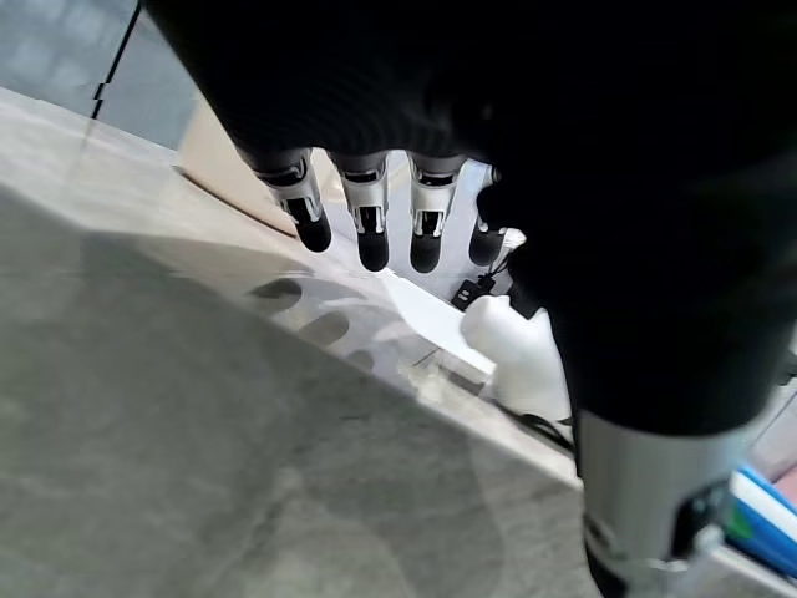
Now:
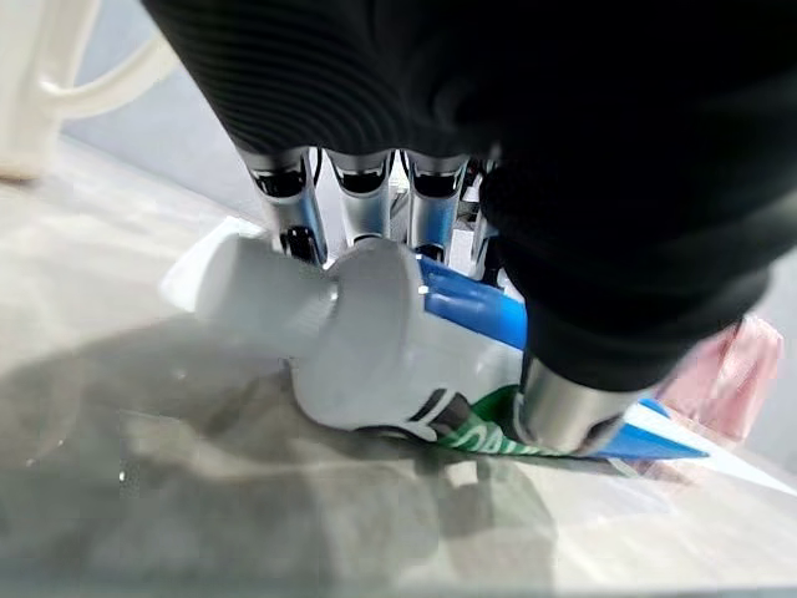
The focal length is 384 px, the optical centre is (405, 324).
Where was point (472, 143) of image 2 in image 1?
on the gripper
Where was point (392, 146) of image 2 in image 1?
on the gripper
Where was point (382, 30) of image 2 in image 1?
on the gripper
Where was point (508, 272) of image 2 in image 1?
on the gripper
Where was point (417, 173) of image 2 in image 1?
on the gripper
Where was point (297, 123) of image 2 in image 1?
on the gripper
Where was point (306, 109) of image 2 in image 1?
on the gripper
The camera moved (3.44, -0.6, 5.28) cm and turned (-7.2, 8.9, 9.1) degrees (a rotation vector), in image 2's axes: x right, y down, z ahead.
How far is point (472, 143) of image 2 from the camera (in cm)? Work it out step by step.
Match in image 1: it moves with the camera, so can't triangulate
Depth: about 6.2 cm
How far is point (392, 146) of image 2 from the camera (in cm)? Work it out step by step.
Match in image 1: it moves with the camera, so can't triangulate
Depth: about 8.3 cm
